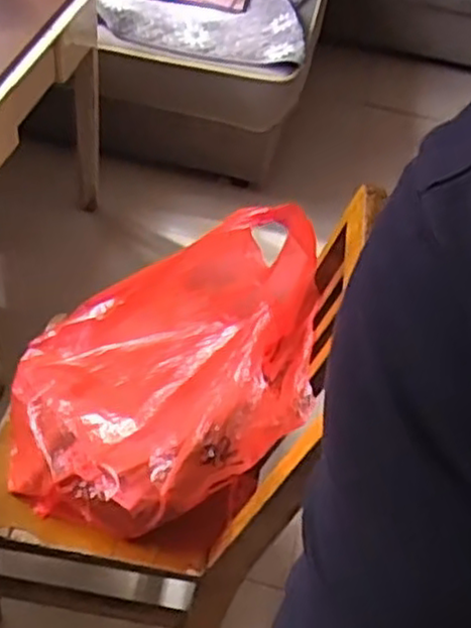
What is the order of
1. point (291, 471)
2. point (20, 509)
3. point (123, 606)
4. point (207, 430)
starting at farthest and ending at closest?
point (123, 606) → point (20, 509) → point (207, 430) → point (291, 471)

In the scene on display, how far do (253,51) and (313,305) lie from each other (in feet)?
3.747

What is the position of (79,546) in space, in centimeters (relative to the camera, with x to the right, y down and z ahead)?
(-19.0, 28.3, 90.4)

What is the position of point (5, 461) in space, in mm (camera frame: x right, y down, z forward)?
(-294, 188, 938)

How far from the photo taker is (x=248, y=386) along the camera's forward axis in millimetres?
811

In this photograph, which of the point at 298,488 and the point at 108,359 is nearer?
the point at 298,488

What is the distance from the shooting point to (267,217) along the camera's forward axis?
74.7 centimetres

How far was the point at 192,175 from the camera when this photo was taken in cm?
202.5

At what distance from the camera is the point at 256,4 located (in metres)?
1.977

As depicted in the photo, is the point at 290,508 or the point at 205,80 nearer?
the point at 290,508

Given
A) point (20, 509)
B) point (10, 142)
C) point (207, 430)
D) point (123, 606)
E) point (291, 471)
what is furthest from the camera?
point (10, 142)

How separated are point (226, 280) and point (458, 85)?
2.090 metres

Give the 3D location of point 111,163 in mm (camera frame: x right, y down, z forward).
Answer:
(-328, -398, 1915)

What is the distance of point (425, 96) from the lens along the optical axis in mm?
2613

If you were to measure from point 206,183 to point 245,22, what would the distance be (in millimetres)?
441

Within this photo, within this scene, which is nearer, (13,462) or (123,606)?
(13,462)

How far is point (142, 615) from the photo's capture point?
1068 mm

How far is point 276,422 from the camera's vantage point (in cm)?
81.1

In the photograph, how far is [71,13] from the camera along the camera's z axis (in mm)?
1347

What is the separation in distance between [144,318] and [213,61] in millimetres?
1057

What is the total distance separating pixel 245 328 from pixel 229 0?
1.396 meters

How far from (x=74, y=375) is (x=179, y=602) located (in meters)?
0.413

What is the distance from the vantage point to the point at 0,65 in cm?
134.7
